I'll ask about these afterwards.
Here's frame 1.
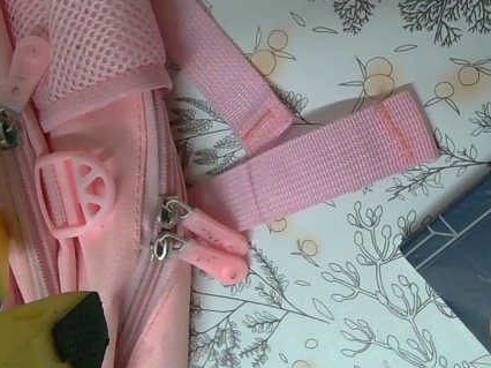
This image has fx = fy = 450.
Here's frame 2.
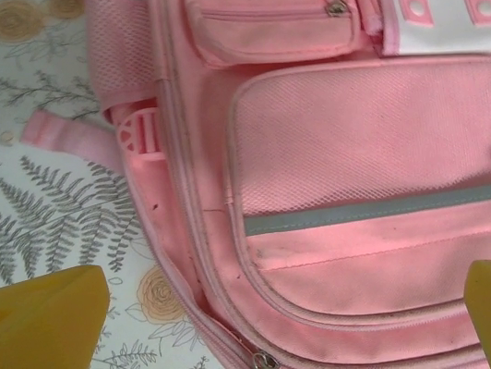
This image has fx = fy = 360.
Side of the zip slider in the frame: right.
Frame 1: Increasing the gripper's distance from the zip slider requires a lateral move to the right.
